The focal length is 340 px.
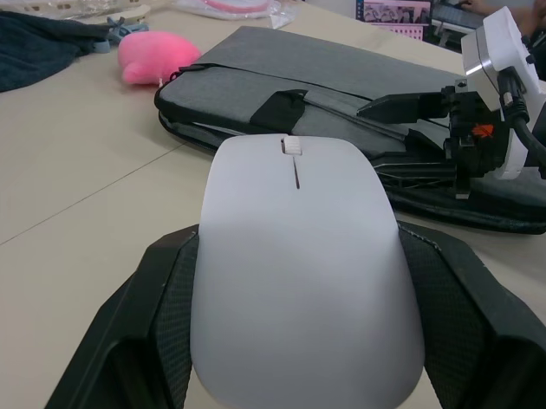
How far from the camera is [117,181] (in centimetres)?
29.4

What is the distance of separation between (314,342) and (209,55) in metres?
0.38

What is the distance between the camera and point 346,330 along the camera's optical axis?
7.5cm

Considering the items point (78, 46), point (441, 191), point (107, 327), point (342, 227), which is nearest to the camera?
point (107, 327)

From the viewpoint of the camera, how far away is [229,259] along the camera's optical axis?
3.27 inches

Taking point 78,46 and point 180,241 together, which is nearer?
point 180,241

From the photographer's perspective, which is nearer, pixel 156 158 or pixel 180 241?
pixel 180 241

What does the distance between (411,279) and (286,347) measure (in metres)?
0.04

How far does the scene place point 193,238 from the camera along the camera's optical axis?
0.09 metres

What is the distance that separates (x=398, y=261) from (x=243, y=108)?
0.820 feet

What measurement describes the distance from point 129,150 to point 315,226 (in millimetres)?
289

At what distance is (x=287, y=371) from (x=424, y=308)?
3.4 cm

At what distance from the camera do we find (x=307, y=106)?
0.31m

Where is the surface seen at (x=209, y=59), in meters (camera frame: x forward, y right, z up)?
(0.373, -0.070, 0.160)

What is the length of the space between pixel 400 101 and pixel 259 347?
0.871 ft

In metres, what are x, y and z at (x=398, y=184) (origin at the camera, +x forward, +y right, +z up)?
(0.271, 0.100, 0.016)

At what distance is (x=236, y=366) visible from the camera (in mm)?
74

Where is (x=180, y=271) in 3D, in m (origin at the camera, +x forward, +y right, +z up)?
(0.073, -0.020, -0.014)

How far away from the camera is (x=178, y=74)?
13.78 inches

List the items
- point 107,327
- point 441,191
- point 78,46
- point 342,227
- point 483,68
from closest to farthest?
point 107,327
point 342,227
point 483,68
point 441,191
point 78,46

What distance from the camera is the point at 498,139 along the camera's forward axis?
8.64 inches

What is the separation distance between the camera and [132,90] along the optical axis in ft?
1.35

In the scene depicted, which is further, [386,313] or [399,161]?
[399,161]
